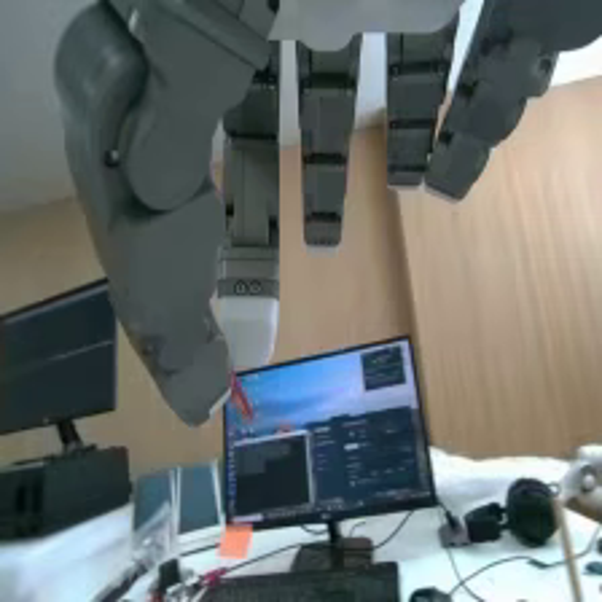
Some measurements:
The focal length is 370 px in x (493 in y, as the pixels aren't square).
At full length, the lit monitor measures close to 21 inches.
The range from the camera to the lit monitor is 38 inches.
